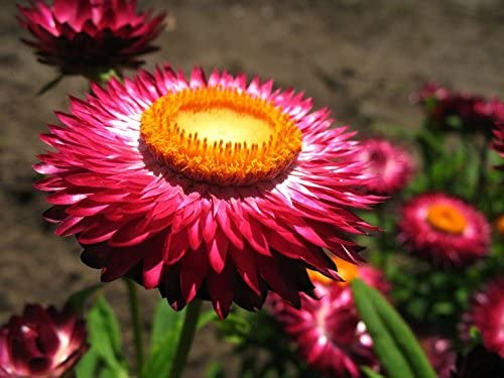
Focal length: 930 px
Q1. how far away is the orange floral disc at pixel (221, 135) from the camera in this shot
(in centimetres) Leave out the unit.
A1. 17.6

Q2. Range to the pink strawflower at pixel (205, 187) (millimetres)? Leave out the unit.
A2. 163

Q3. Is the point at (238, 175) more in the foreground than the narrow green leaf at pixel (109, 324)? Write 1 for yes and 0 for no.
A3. 1

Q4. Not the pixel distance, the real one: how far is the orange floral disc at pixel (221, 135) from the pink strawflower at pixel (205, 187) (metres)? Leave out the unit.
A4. 0.017

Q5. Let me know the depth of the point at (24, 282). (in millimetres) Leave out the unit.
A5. 281

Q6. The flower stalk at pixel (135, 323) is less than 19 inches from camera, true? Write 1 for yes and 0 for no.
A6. 1

